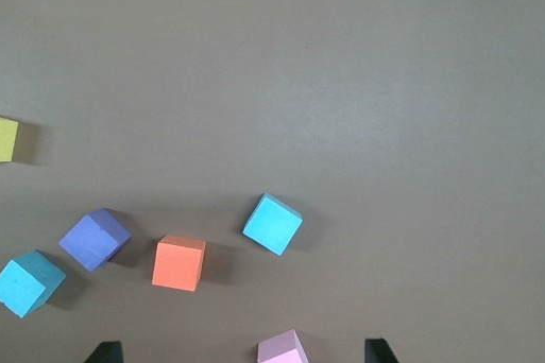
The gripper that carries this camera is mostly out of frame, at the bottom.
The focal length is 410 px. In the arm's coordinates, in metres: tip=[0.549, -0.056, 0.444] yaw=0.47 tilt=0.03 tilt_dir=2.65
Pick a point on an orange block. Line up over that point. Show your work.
Orange block: pixel (179, 260)
Where the gripper would land: (265, 212)
Offset right in the image: about -0.118 m
Offset up in the image: about -0.064 m
Image right, in the arm's axes = (cos(yaw), sin(yaw)) = (cos(0.47), sin(0.47)) = (0.892, 0.453)
Image up, in the arm's axes = (-sin(yaw), cos(yaw)) = (-0.453, 0.892)
Move = offset right * image right + offset up * image up = -0.118 * (0.892, 0.453) + (-0.064) * (-0.453, 0.892) = (-0.076, -0.111) m
New position = tip + move = (0.549, -0.056) + (-0.076, -0.111) = (0.473, -0.167) m
Length of the move = sqrt((-0.076)^2 + (-0.111)^2) = 0.135 m
Lined up before the move (within 0.02 m)? 0.135 >= 0.02, so no
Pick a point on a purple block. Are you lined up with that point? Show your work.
Purple block: pixel (283, 359)
Where the gripper would land: (265, 212)
Offset right in the image: about 0.022 m
Offset up in the image: about -0.208 m
Image right, in the arm's axes = (cos(yaw), sin(yaw)) = (cos(0.47), sin(0.47)) = (0.892, 0.453)
Image up, in the arm's axes = (-sin(yaw), cos(yaw)) = (-0.453, 0.892)
Move = offset right * image right + offset up * image up = 0.022 * (0.892, 0.453) + (-0.208) * (-0.453, 0.892) = (0.114, -0.176) m
New position = tip + move = (0.549, -0.056) + (0.114, -0.176) = (0.663, -0.232) m
Length of the move = sqrt(0.114^2 + (-0.176)^2) = 0.210 m
Lined up (within 0.02 m)? 0.210 >= 0.02, so no
